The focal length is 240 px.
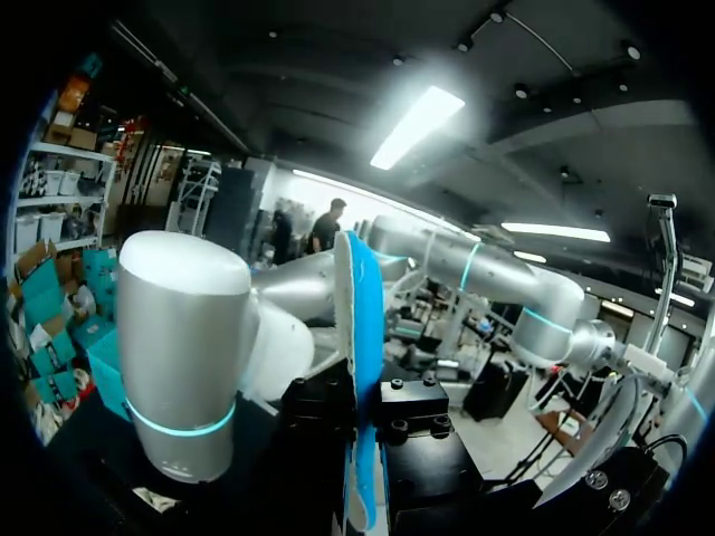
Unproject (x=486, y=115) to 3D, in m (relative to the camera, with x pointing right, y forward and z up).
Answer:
(1.321, 1.866, 1.713)

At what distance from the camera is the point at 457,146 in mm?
2715

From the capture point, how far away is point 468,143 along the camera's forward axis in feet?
8.102

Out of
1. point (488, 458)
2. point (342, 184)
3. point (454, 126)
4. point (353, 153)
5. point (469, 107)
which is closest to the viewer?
point (488, 458)

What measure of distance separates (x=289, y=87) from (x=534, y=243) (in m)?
5.891

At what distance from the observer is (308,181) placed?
4.639m

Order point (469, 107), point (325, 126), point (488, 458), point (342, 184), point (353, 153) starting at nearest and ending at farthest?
point (488, 458) < point (469, 107) < point (325, 126) < point (353, 153) < point (342, 184)

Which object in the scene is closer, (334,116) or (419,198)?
(334,116)

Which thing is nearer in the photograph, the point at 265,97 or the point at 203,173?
the point at 265,97

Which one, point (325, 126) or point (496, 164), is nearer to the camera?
point (496, 164)

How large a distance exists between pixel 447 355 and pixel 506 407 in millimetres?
877

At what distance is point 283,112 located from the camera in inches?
124.84

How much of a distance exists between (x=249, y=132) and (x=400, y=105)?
2.775 meters

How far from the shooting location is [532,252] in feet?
16.450

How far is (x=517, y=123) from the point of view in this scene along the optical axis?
5.257 feet

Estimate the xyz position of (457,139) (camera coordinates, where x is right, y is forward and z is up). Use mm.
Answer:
(1216, 2537, 1760)

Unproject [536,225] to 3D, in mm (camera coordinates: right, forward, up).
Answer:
(3067, 3310, 875)

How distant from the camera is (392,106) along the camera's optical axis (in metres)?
2.356

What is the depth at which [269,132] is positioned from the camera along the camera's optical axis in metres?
3.949

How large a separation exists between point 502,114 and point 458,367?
263.5cm

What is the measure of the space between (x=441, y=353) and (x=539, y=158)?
2642mm

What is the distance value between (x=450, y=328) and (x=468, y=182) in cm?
291.5

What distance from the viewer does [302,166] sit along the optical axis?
14.500ft
